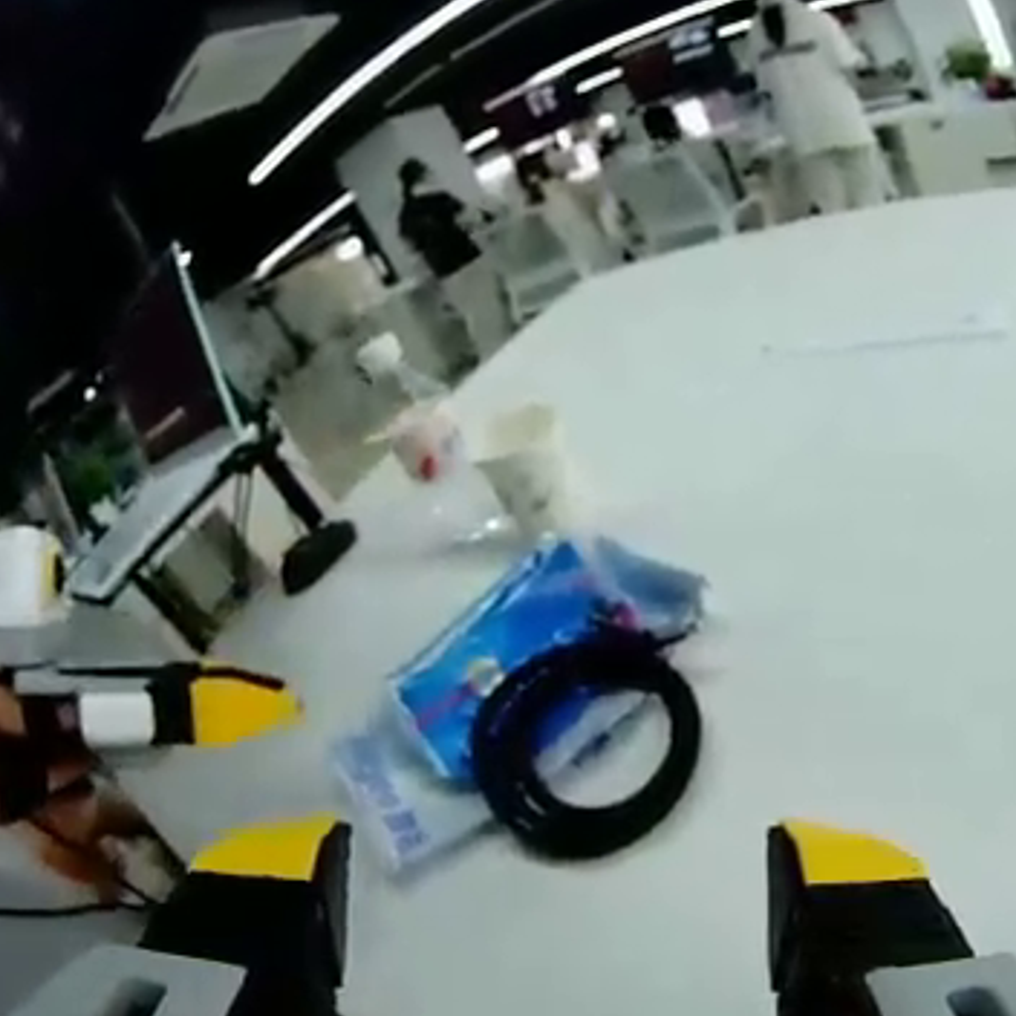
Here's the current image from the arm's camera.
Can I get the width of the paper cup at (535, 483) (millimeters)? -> 50 mm.
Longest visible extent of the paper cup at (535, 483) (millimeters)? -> 93 mm.
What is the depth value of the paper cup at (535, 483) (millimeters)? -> 405 mm.
